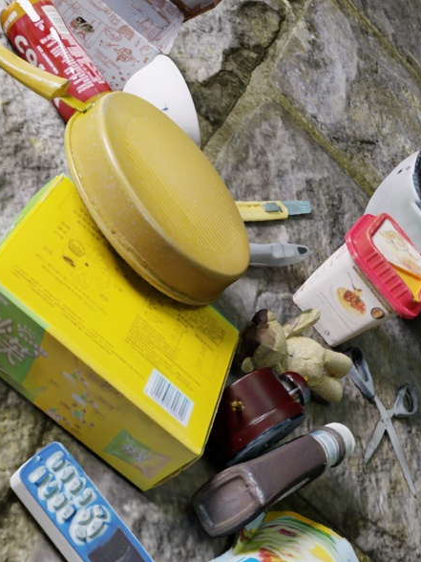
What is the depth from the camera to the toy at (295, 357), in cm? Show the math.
Opposite edges: (244, 328), (352, 366)
Physical span parallel to the image plane ≈ 11.5 cm
Span in pixels = √((352 − 244)² + (366 − 328)²) = 114 px
Focal length ≈ 880 px
Depth = focal length × physical span / span in pixels = 880 × 11.5 / 114 = 88.8 cm
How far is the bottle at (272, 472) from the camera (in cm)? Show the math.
Opposite edges: (199, 524), (346, 426)
Physical span parallel to the image plane ≈ 14.9 cm
Span in pixels = √((346 − 199)² + (524 − 426)²) = 177 px
Depth = focal length × physical span / span in pixels = 880 × 14.9 / 177 = 74.1 cm
